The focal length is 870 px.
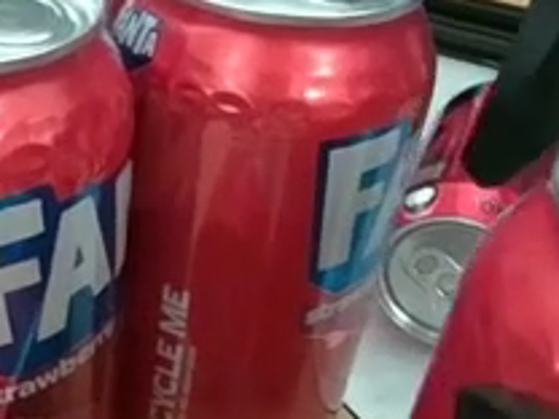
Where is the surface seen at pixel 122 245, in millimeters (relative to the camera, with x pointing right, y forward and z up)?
(-30, 162, -7)

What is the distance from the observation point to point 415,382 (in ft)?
1.076

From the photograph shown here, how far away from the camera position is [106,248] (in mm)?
154

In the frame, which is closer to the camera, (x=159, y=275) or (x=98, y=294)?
(x=98, y=294)

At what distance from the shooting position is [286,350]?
189 mm

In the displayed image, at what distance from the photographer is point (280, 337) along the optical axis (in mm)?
186

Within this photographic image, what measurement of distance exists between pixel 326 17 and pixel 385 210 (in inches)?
1.73

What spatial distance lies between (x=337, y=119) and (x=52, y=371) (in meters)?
0.069

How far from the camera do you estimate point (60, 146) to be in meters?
0.136

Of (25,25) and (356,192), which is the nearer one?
(25,25)

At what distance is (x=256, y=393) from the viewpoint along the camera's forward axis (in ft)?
0.640

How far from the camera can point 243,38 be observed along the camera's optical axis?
15.9cm

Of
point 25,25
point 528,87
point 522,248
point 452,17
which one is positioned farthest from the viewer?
point 452,17

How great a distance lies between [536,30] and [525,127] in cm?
2.1

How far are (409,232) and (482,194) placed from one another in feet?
0.088

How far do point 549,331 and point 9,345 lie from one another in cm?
8.6

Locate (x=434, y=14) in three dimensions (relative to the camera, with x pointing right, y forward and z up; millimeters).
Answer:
(96, 621, 128)

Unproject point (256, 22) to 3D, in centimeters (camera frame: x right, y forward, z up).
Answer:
(-0.5, 15.9, 3.3)

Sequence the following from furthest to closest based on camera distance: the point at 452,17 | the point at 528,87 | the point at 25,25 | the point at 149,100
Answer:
the point at 452,17 → the point at 528,87 → the point at 149,100 → the point at 25,25

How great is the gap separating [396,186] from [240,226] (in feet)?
0.110

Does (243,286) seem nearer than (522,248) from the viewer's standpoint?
No

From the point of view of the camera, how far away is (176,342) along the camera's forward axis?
7.46 inches

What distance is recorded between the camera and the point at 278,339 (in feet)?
0.612
